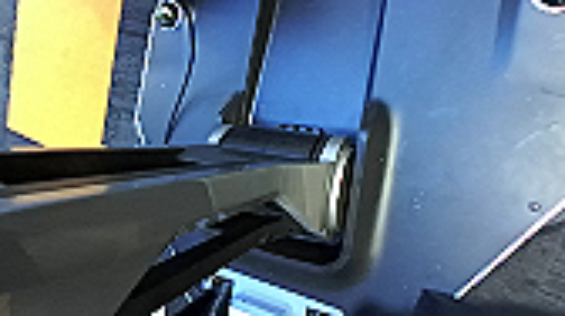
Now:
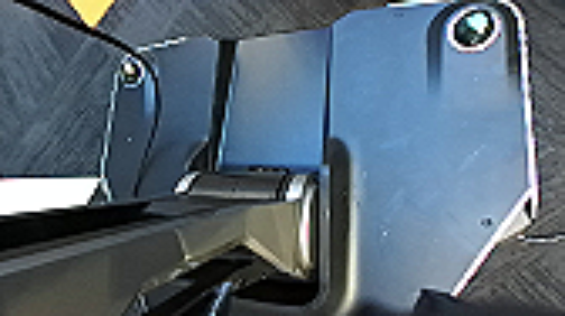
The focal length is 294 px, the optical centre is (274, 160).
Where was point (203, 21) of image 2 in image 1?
hidden
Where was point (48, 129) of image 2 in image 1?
hidden
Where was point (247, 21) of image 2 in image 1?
hidden
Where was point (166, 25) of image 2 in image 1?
hidden
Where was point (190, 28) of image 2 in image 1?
hidden
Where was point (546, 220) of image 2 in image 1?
out of view
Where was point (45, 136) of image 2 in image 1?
hidden
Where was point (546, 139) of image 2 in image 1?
out of view
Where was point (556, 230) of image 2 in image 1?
out of view
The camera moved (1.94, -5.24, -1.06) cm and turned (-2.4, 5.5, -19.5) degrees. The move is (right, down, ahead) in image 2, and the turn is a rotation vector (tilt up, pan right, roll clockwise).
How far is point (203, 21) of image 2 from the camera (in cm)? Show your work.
Match in image 1: hidden, so can't triangulate
Depth ≈ 83.5 cm
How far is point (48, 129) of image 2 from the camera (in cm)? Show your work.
Match in image 1: hidden, so can't triangulate
Depth ≈ 102.3 cm
